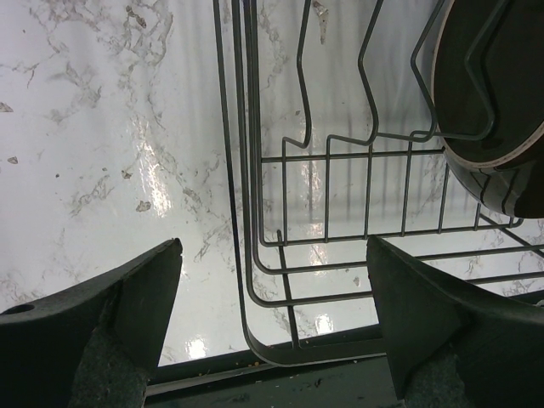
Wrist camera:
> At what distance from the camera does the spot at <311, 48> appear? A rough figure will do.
around 22 centimetres
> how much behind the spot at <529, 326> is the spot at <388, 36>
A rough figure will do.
around 18 centimetres
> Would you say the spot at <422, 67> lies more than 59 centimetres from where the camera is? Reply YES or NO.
NO
